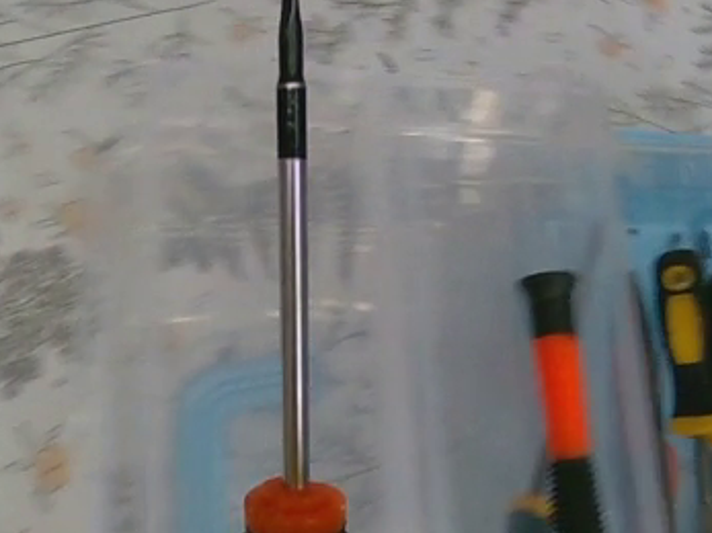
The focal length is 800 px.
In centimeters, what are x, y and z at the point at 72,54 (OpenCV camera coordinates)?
(-11.8, -8.8, 33.2)

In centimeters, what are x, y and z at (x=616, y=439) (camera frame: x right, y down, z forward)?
(8.2, 5.5, 25.6)

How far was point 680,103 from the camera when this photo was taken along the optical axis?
405 millimetres

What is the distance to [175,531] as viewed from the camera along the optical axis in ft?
0.928

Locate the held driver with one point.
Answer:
(294, 259)

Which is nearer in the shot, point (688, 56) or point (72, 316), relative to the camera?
point (72, 316)

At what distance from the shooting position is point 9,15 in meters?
0.330

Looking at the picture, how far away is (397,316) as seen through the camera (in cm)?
33.2

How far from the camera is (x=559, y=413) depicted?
20.8cm

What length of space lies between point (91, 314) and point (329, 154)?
0.397 ft

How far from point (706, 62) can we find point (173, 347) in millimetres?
297

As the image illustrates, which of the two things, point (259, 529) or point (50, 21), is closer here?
point (259, 529)

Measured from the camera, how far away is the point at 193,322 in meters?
0.309

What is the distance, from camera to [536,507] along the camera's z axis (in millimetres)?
230

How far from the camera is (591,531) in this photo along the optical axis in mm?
199

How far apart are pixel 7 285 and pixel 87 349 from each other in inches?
1.54

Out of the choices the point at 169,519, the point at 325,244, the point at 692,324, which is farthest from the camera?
the point at 325,244

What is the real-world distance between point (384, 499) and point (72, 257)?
154 mm
